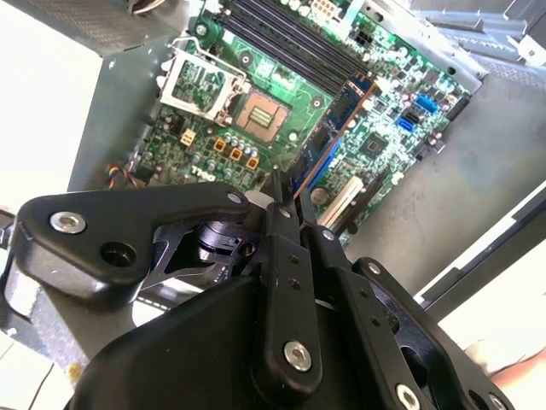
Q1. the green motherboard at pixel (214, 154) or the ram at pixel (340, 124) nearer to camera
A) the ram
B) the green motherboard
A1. A

